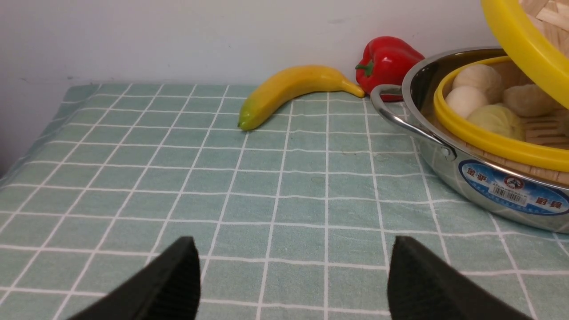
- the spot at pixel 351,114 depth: 50 cm
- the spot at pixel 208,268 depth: 31 cm
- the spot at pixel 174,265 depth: 10 cm
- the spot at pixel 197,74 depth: 57 cm
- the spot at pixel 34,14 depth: 52 cm
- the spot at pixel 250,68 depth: 56 cm
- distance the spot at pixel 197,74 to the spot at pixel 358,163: 28 cm
